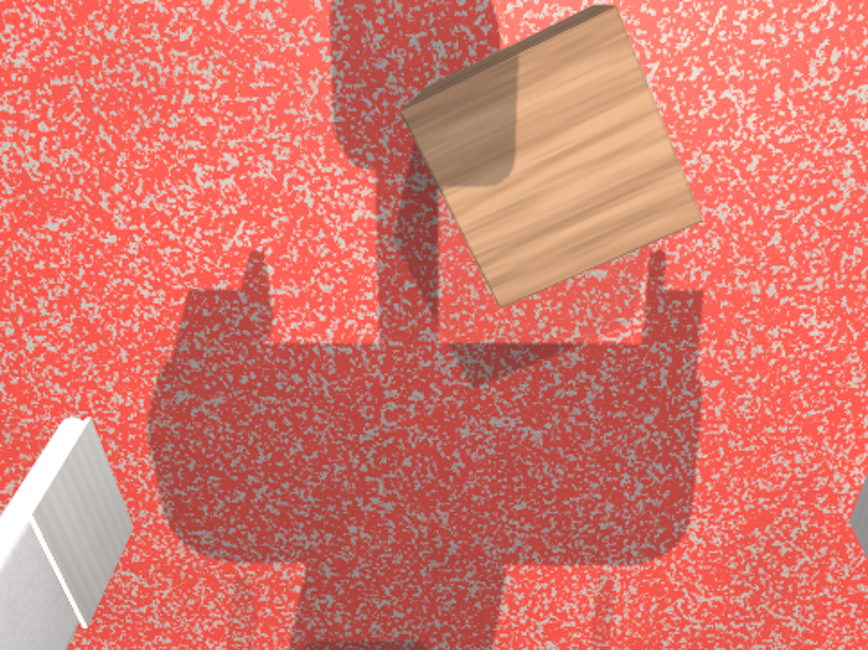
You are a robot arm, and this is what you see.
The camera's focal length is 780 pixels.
Where does the block sit, left or right, with respect to the gripper?
=> Right.
How distant is the point at [779, 322] from the gripper fingertips?
=> Approximately 16 cm.
In the direction the fingers point, how far is the block ahead of the jaws?
=> Approximately 8 cm.
